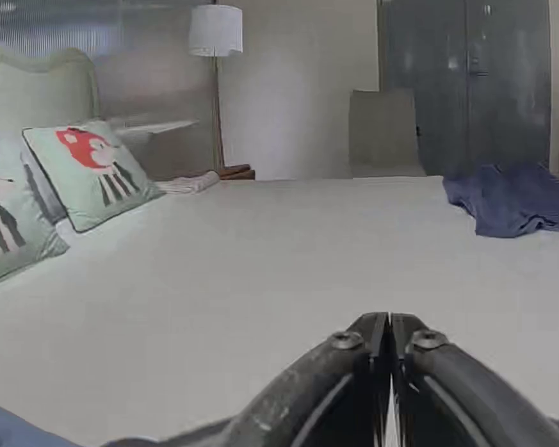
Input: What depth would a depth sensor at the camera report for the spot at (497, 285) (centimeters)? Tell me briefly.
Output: 51 centimetres.
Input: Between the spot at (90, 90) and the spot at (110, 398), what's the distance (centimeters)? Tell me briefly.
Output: 158 centimetres or so.
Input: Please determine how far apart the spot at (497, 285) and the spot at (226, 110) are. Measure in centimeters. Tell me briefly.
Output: About 279 centimetres apart.
